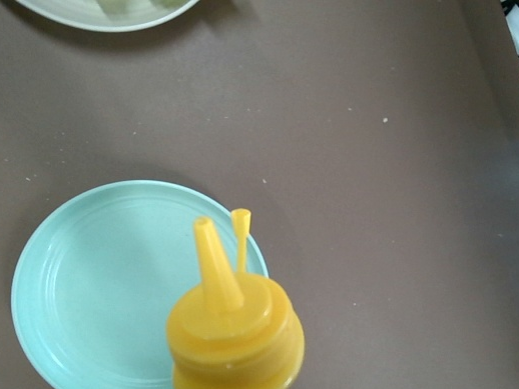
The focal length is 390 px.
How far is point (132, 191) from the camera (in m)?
0.300
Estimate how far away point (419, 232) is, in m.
0.382
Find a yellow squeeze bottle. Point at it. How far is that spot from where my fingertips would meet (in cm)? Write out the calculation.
Where the fingertips would meet: pixel (252, 382), depth ≈ 16.4 cm
Yellow squeeze bottle: pixel (233, 329), depth ≈ 10.8 cm
Ahead = object depth − fingertip depth = 10.8 − 16.4 = -5.6 cm
Right of the fingertips ≈ -0.1 cm
Down from the fingertips ≈ -3.5 cm
Straight-line distance = √(ahead² + right² + down²) = √((-5.6)² + (-0.1)² + (-3.5)²) = 6.6 cm
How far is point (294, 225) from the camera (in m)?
0.354
